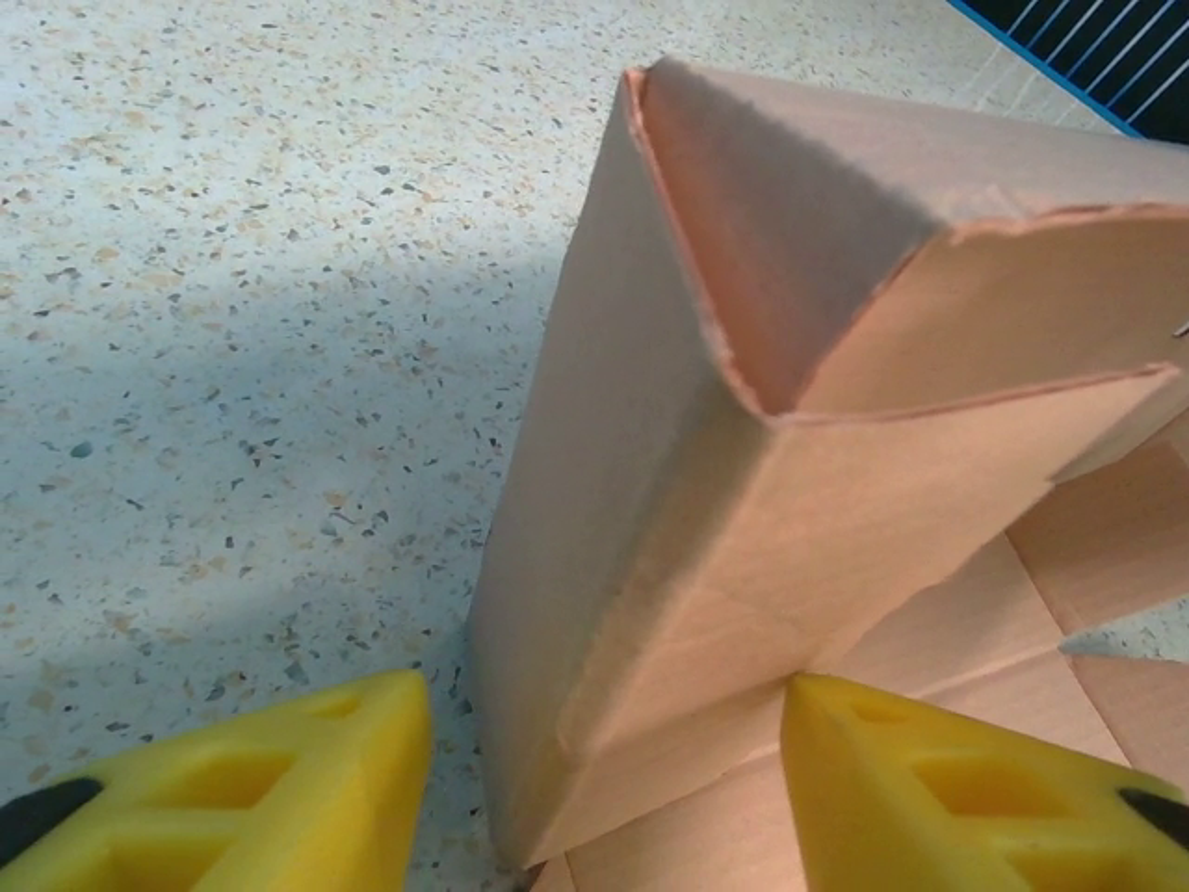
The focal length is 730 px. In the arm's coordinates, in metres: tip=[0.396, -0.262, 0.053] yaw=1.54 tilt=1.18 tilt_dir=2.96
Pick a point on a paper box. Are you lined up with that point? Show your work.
Paper box: at (851, 320)
Going straight down, the gripper lands at: (604, 710)
Offset right in the image ≈ -0.008 m, after correcting for the viewing angle (in raw pixels, the point is right of the landing spot)
Offset up in the image ≈ 0.002 m
Image right, in the arm's axes = (cos(yaw), sin(yaw)) = (cos(1.54), sin(1.54)) = (0.031, 1.000)
Image up, in the arm's axes = (-sin(yaw), cos(yaw)) = (-1.000, 0.031)
Move = offset right * image right + offset up * image up = -0.008 * (0.031, 1.000) + 0.002 * (-1.000, 0.031) = (-0.002, -0.008) m
Goal = tip + move = (0.396, -0.262) + (-0.002, -0.008) = (0.394, -0.270) m
Distance to move = sqrt((-0.002)^2 + (-0.008)^2) = 0.008 m
Lined up (within 0.02 m)? 0.008 < 0.02, so yes
